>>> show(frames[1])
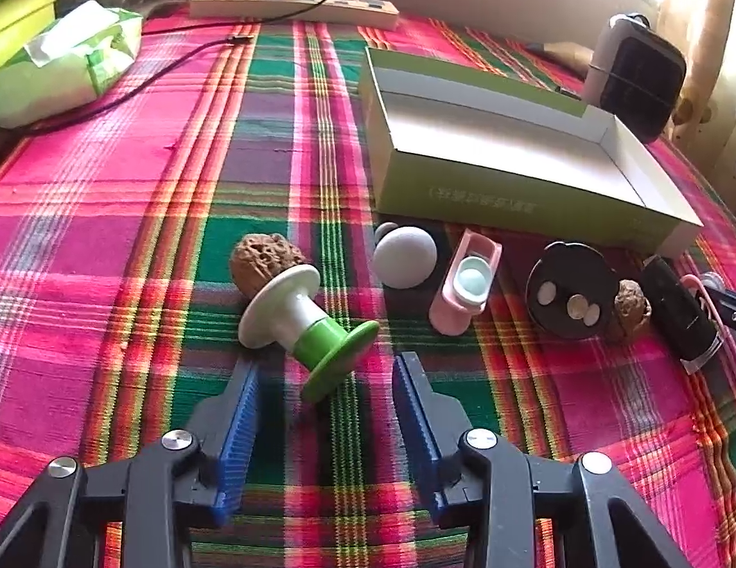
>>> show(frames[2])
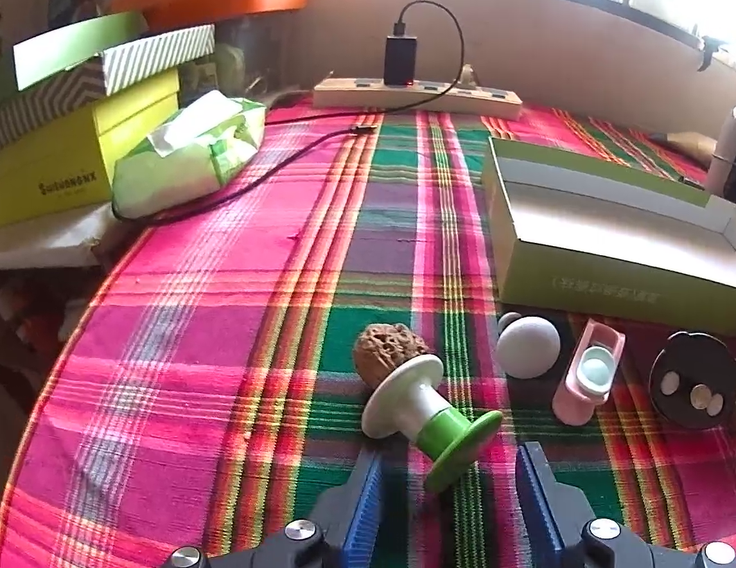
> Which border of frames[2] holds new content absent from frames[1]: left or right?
Left.
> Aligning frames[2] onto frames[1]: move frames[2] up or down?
Up.
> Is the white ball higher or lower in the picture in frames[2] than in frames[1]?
Lower.
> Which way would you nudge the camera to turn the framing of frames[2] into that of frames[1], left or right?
Right.
